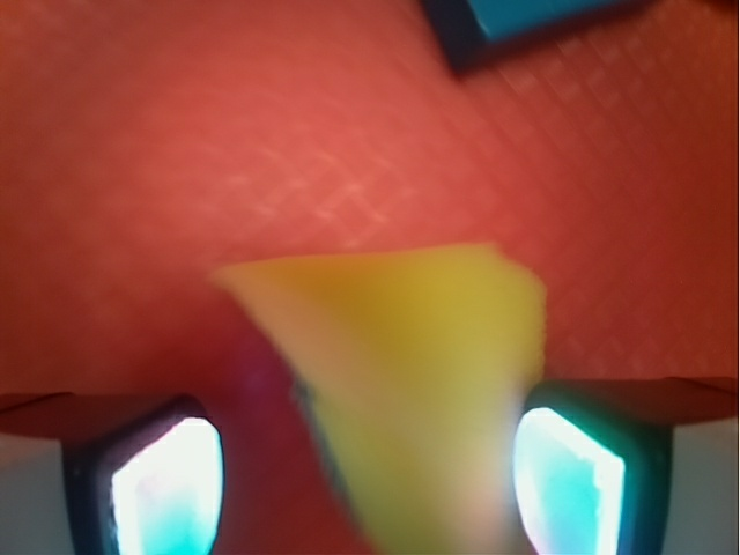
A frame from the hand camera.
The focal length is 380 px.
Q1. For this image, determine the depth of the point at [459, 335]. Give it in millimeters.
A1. 85

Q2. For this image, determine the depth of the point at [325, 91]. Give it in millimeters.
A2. 78

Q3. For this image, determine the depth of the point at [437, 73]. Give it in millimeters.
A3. 80

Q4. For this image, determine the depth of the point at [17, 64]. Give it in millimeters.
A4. 69

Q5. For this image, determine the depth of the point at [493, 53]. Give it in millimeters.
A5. 75

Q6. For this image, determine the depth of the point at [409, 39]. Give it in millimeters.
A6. 79

